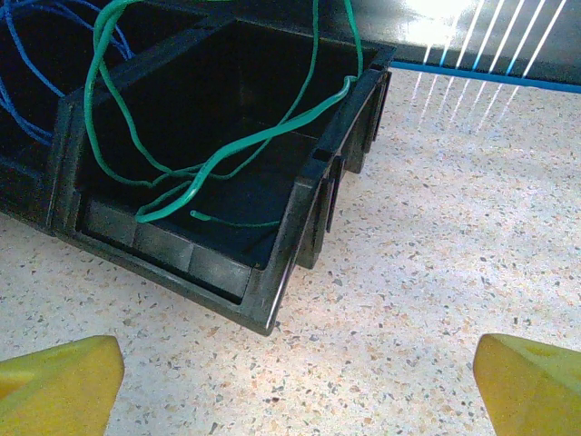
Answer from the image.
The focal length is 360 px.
The estimated depth of the spot at pixel (44, 242) from the camera is 20.7cm.
The picture puts the spot at pixel (182, 377) at a depth of 16.0cm.
From the spot at pixel (44, 242) to the spot at pixel (531, 374) it is 23.8cm.
The estimated depth of the spot at pixel (439, 132) from the camera is 29.9cm.
The spot at pixel (531, 374) sits 7.2cm from the camera.
Measured in 3D, the distance from the spot at pixel (398, 194) to the spot at pixel (439, 132) is 9.4cm.
